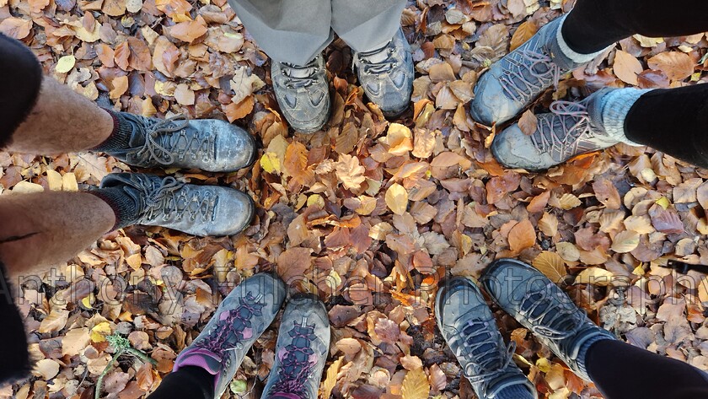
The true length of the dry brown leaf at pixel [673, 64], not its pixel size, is 8.5 centimetres.
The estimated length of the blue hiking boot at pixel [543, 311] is 26.5 centimetres.
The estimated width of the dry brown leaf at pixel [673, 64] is 5.0 centimetres.
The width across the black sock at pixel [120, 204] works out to 8.1 centimetres.
